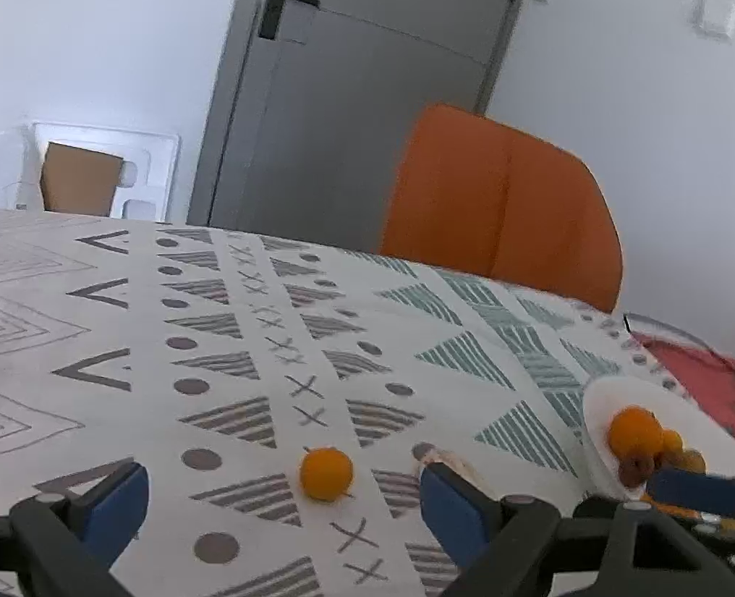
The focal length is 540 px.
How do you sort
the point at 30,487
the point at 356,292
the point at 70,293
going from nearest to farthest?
the point at 30,487 → the point at 70,293 → the point at 356,292

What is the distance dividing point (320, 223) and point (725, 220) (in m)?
1.257

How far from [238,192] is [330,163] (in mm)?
310

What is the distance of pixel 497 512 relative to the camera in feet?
0.346

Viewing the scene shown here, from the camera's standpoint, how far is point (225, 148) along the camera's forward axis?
1588 millimetres

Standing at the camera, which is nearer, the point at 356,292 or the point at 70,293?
the point at 70,293

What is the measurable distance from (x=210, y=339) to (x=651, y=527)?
0.283 metres

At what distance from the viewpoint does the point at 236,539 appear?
202 mm

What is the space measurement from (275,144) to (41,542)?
1.664 metres

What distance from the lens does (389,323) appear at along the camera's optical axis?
41.6 cm

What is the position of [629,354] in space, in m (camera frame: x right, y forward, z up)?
(0.286, 0.533, -0.055)

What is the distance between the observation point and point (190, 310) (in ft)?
1.133

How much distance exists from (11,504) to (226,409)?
121 millimetres

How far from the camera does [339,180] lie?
175.4 cm

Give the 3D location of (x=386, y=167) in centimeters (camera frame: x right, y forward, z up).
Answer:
(7.1, 178.2, 44.0)

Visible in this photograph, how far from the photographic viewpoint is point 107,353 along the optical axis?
0.899 ft

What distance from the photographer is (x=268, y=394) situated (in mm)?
286

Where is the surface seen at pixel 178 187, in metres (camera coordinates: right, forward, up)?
(-0.584, 1.596, 0.359)

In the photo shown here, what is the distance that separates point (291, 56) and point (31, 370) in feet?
4.888

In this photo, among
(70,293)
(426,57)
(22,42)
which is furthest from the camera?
(426,57)

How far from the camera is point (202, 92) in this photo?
1489 mm

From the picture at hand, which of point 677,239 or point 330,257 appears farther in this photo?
point 677,239

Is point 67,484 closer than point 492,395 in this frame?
Yes
